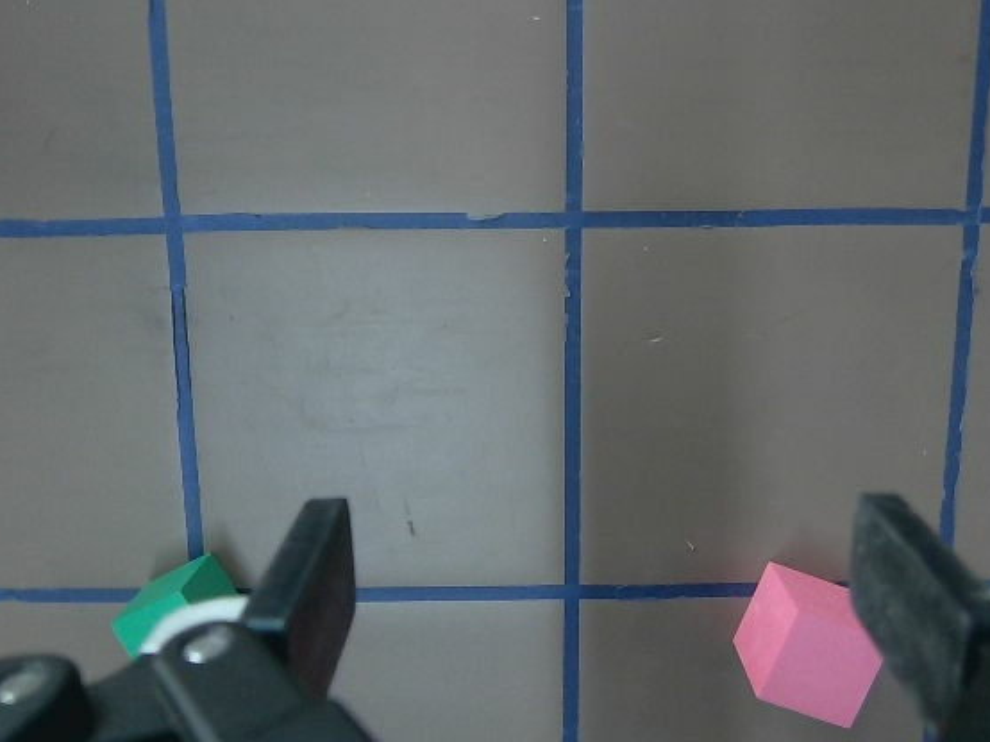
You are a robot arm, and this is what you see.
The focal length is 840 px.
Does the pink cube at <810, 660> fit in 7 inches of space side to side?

yes

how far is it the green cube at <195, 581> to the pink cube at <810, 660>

roughly 14.2 inches

